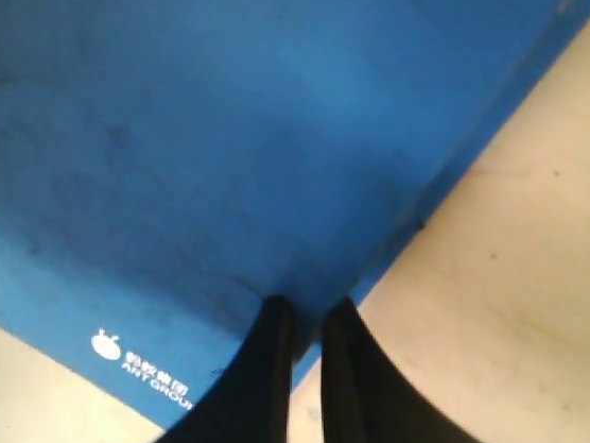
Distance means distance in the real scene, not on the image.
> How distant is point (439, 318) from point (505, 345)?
approximately 1.3 centimetres
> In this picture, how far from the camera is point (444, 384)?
approximately 10.8 centimetres
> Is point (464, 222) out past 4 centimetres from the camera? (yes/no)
yes
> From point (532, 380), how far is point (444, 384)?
approximately 1.8 centimetres
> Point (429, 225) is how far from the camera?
approximately 10.3 centimetres
